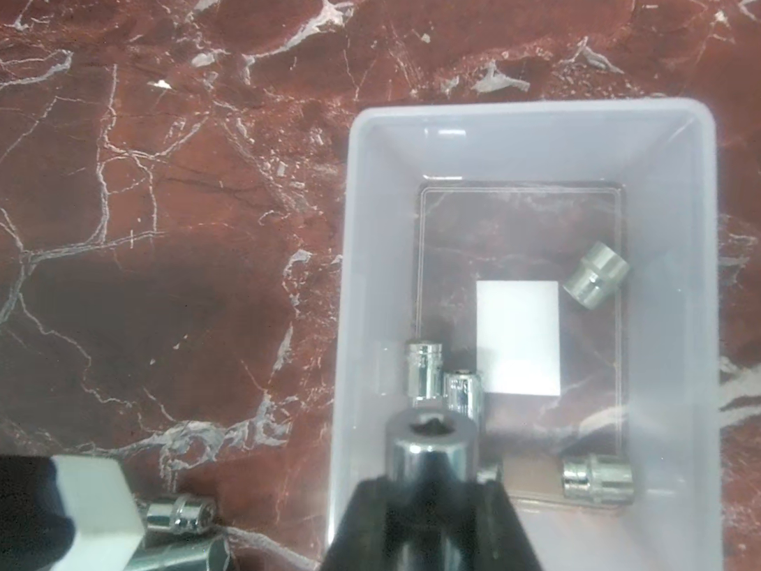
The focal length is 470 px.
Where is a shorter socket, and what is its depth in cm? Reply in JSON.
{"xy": [597, 475], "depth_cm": 18.4}
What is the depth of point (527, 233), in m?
0.211
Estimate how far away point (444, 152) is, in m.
0.184
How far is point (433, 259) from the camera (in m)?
0.217
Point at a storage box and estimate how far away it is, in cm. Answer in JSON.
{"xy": [486, 190], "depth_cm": 21.6}
